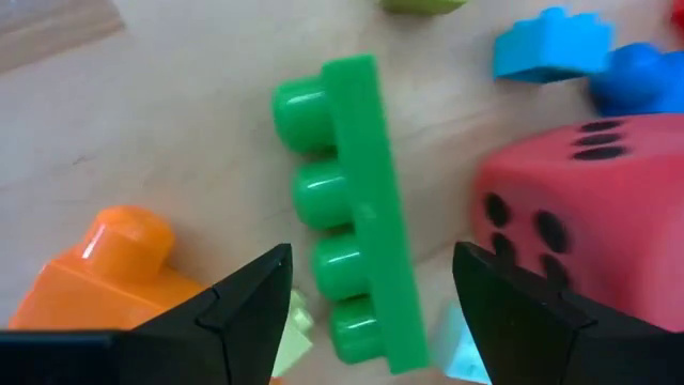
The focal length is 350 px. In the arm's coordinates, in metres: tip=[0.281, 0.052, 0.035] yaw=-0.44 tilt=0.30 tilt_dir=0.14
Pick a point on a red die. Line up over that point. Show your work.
Red die: pixel (581, 214)
Where the gripper would land: (360, 239)
Error right in the picture ≈ 0.063 m
Error up in the picture ≈ 0.013 m
Picture right, in the arm's axes = (cos(yaw), sin(yaw)) = (cos(-0.44), sin(-0.44)) = (0.905, -0.426)
Picture up, in the arm's axes = (-sin(yaw), cos(yaw)) = (0.426, 0.905)
Move = error right × picture right + error up × picture up = 0.063 × (0.905, -0.426) + 0.013 × (0.426, 0.905) = (0.063, -0.015) m
Goal = tip + move = (0.281, 0.052) + (0.063, -0.015) = (0.344, 0.037) m
Distance to move = √(0.063² + (-0.015)²) = 0.065 m
Lined up to begin with (within 0.02 m)? 0.065 ≥ 0.02, so no
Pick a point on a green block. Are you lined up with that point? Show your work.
Green block: pixel (354, 214)
Where the gripper would land: (360, 239)
Error right in the picture ≈ -0.002 m
Error up in the picture ≈ 0.010 m
Picture right, in the arm's axes = (cos(yaw), sin(yaw)) = (cos(-0.44), sin(-0.44)) = (0.905, -0.426)
Picture up, in the arm's axes = (-sin(yaw), cos(yaw)) = (0.426, 0.905)
Move = error right × picture right + error up × picture up = -0.002 × (0.905, -0.426) + 0.010 × (0.426, 0.905) = (0.002, 0.010) m
Goal = tip + move = (0.281, 0.052) + (0.002, 0.010) = (0.283, 0.062) m
Distance to move = √(0.002² + 0.010²) = 0.010 m
Lined up (within 0.02 m)? 0.010 < 0.02, so yes
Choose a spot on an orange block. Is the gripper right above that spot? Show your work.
Orange block: pixel (102, 266)
Where the gripper would land: (360, 239)
Error right in the picture ≈ -0.086 m
Error up in the picture ≈ -0.004 m
Picture right, in the arm's axes = (cos(yaw), sin(yaw)) = (cos(-0.44), sin(-0.44)) = (0.905, -0.426)
Picture up, in the arm's axes = (-sin(yaw), cos(yaw)) = (0.426, 0.905)
Move = error right × picture right + error up × picture up = -0.086 × (0.905, -0.426) + (-0.004) × (0.426, 0.905) = (-0.080, 0.033) m
Goal = tip + move = (0.281, 0.052) + (-0.080, 0.033) = (0.201, 0.085) m
Distance to move = √((-0.080)² + 0.033²) = 0.087 m
Lined up (within 0.02 m)? 0.087 ≥ 0.02, so no
